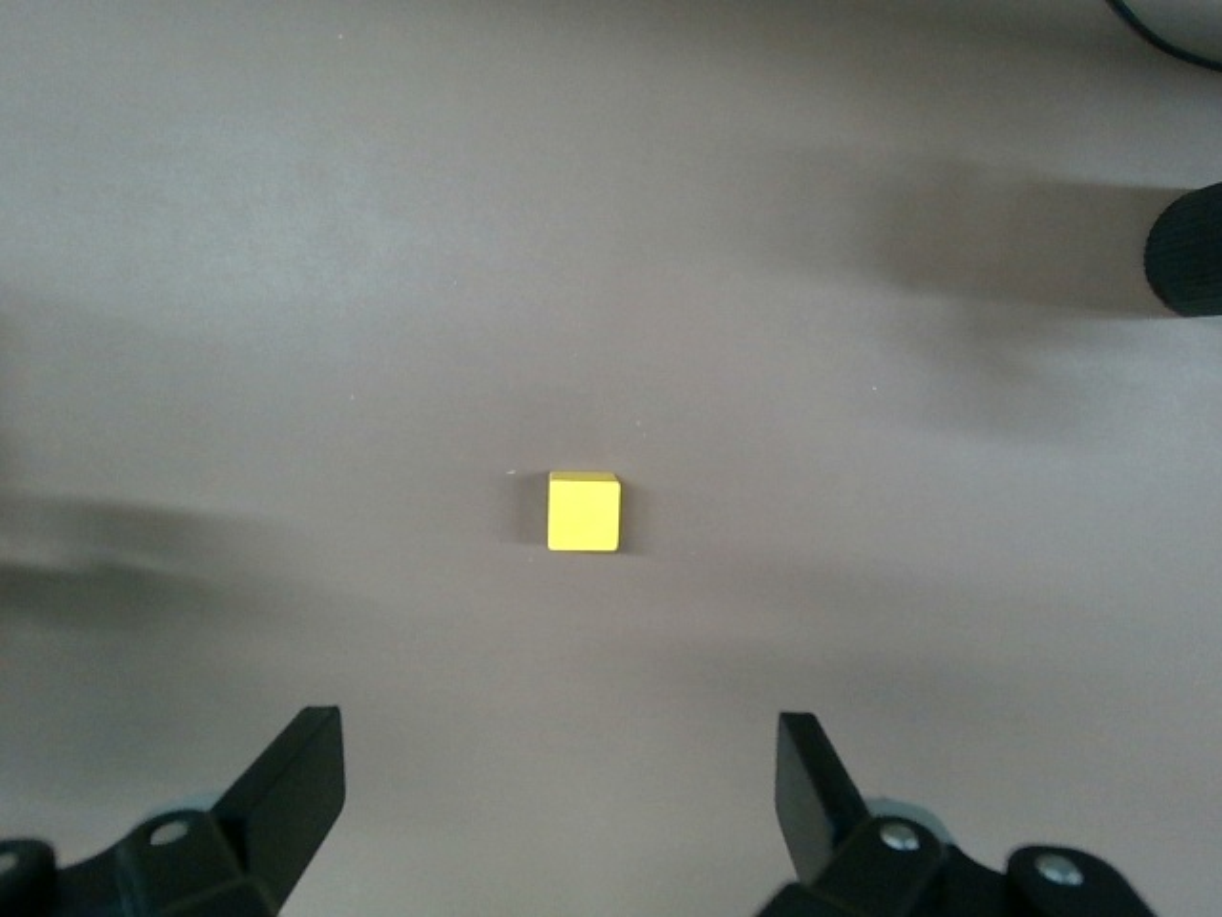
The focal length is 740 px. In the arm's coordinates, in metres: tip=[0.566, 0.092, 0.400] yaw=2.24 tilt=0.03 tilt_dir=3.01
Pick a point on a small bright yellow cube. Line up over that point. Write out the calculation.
Small bright yellow cube: pixel (583, 497)
Where the gripper would land: (583, 500)
Error right in the image ≈ 0.000 m
Error up in the image ≈ 0.001 m
Image right, in the arm's axes = (cos(yaw), sin(yaw)) = (cos(2.24), sin(2.24)) = (-0.620, 0.784)
Image up, in the arm's axes = (-sin(yaw), cos(yaw)) = (-0.784, -0.620)
Move = error right × image right + error up × image up = 0.000 × (-0.620, 0.784) + 0.001 × (-0.784, -0.620) = (-0.001, -0.001) m
New position = tip + move = (0.566, 0.092) + (-0.001, -0.001) = (0.565, 0.091) m
Distance to move = √((-0.001)² + (-0.001)²) = 0.001 m
Lined up already (within 0.02 m)? 0.001 < 0.02, so yes
